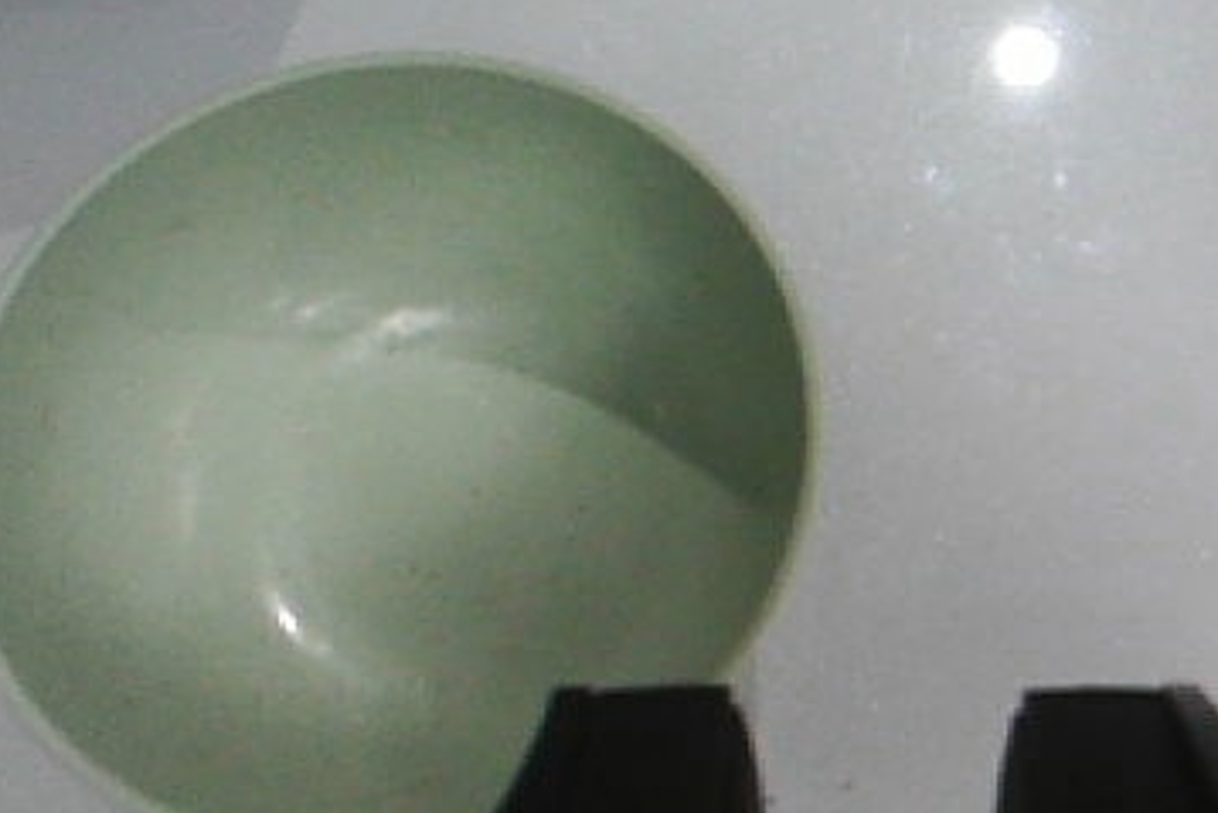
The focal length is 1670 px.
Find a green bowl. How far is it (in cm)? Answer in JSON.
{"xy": [386, 413], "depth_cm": 30.6}
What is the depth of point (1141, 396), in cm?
33.0
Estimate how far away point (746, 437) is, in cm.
27.8
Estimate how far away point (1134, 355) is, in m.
0.333
